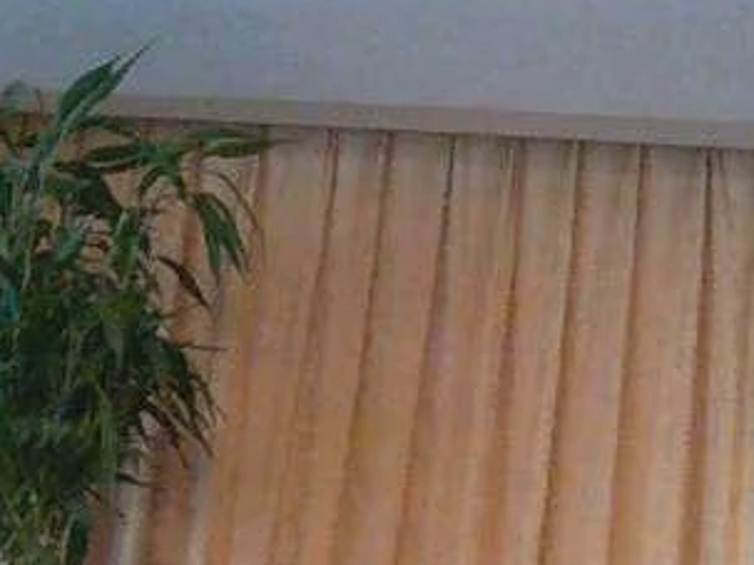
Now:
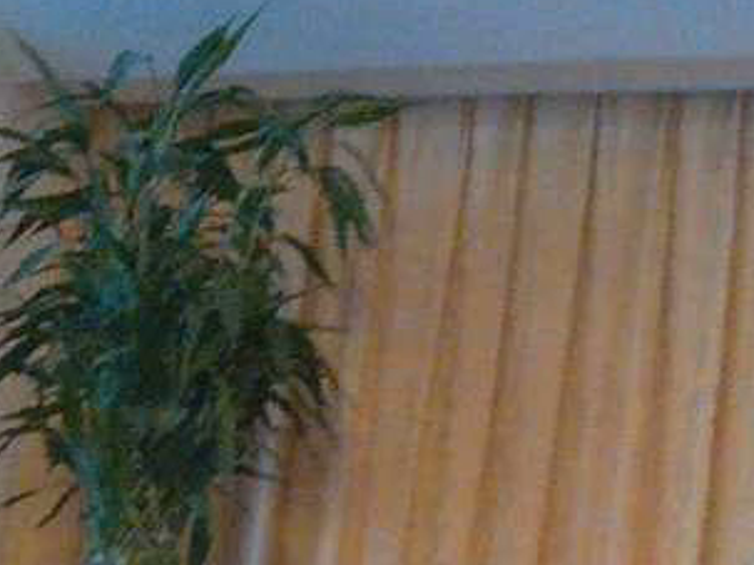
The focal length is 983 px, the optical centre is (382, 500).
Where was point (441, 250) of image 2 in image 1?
[307, 272]
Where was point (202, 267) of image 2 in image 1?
[84, 284]
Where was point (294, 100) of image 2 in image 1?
[157, 123]
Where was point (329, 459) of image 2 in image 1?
[199, 467]
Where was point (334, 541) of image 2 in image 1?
[204, 543]
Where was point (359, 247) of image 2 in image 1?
[231, 271]
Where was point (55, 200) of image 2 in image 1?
out of view
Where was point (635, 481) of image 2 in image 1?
[482, 490]
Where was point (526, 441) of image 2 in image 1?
[384, 452]
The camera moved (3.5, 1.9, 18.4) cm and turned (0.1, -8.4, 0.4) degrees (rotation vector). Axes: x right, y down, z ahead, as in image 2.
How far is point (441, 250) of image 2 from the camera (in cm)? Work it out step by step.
In image 1: (307, 272)
Lens distortion: small
With the camera's turn undone = (307, 272) rotated by (-0.1, 8.4, -0.4) degrees = (450, 274)
Disparity in y = 274 - 250 = 24 px
Pixels from centre = 274 - 500 = -226 px
Depth = (focal length · move down - pixels from centre · move ahead) / disparity = (983 · 1.9 - (-226) · 18.4) / 24 = (1867.7 - (-4158.4)) / 24 = 6026.1 / 24 = 251.1 cm
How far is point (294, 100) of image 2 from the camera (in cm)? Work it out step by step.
In image 1: (157, 123)
Lens distortion: small
With the camera's turn undone = (157, 123) rotated by (-0.1, 8.4, -0.4) degrees = (302, 134)
Disparity in y = 134 - 100 = 34 px
Pixels from centre = 134 - 500 = -366 px
Depth = (focal length · move down - pixels from centre · move ahead) / disparity = (983 · 1.9 - (-366) · 18.4) / 34 = (1867.7 - (-6734.4)) / 34 = 8602.1 / 34 = 253.0 cm
